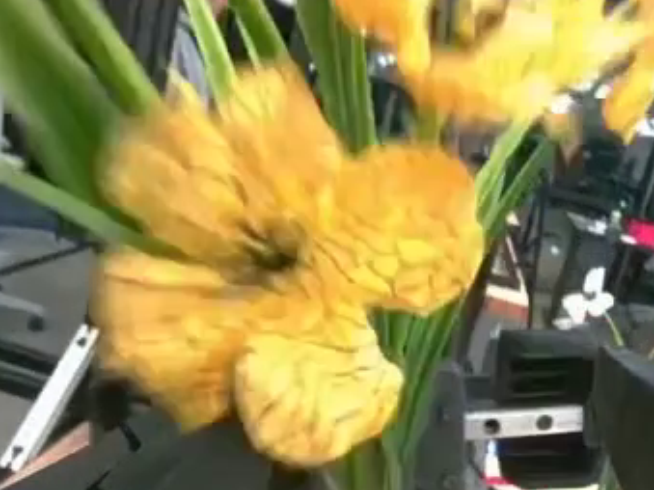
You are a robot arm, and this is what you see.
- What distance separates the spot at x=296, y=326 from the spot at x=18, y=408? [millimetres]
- Around 753 millimetres, point to point.
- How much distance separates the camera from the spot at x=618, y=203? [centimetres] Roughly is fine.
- 406 centimetres from the camera.
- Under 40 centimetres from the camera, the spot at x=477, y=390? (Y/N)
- Y
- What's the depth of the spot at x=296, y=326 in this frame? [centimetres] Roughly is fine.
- The camera is 9 centimetres from the spot at x=296, y=326.
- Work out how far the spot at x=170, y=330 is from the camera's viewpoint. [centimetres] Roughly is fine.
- It's about 8 centimetres away.
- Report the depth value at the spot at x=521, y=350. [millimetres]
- It's roughly 218 millimetres from the lens.
